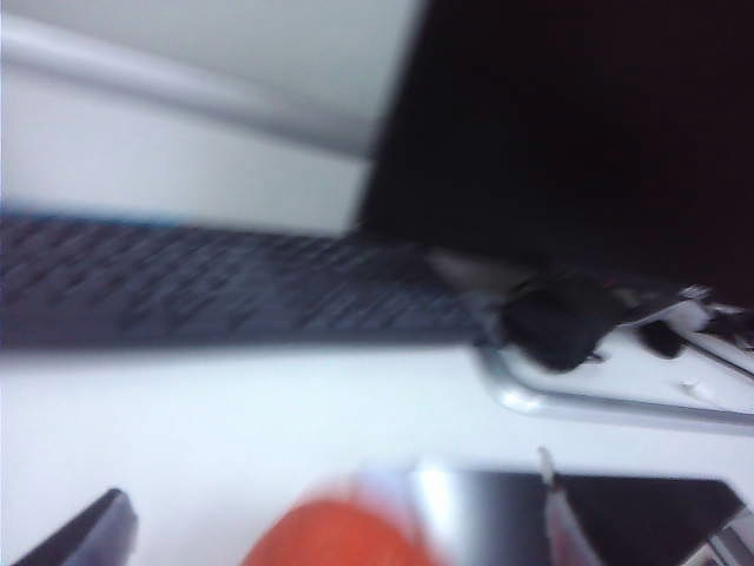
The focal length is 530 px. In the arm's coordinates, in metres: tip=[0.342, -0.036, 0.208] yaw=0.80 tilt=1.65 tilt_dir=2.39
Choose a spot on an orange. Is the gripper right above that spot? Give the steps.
Orange: at (336, 541)
Spot straight below the gripper: below the picture
Gap right in the picture ≈ 0.013 m
Gap up in the picture ≈ 0.044 m
Picture right, in the arm's axes = (cos(yaw), sin(yaw)) = (cos(0.80), sin(0.80)) = (0.697, 0.717)
Picture up, in the arm's axes = (-sin(yaw), cos(yaw)) = (-0.717, 0.697)
Move = gap right · picture right + gap up · picture up = 0.013 · (0.697, 0.717) + 0.044 · (-0.717, 0.697) = (-0.022, 0.040) m
Goal = tip + move = (0.342, -0.036) + (-0.022, 0.040) = (0.320, 0.004) m
Distance to move = √((-0.022)² + 0.040²) = 0.046 m
Lined up (within 0.02 m)? 0.046 ≥ 0.02, so no
